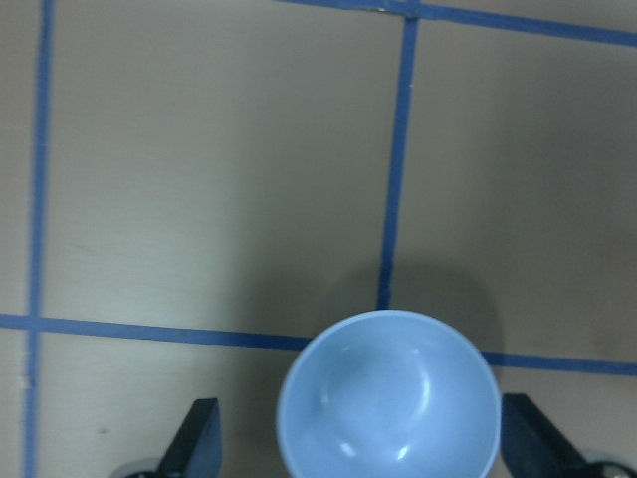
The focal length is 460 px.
Input: Checking: how far is the point at column 485, row 254 from my camera right now?
Output: 13.1 inches
Input: Tell me the distance from the viewpoint to the point at column 290, row 213.
Output: 12.8 inches
Input: Give me the direct distance from the point at column 33, row 366 to the point at column 177, row 349.
Output: 4.0 inches
Input: If I'm looking through this camera, how far away is the point at column 52, row 441?
Output: 12.9 inches
Input: Taking depth into account, what's the distance between the point at column 610, row 219 and the point at column 52, row 441?
Output: 17.0 inches
Input: How far apart, point to point, are the point at column 485, row 254 and the point at column 290, row 213?
Output: 5.6 inches
Input: Find out if the point at column 33, row 366 is farther than 9 inches from the camera
(Y/N)
Output: Y
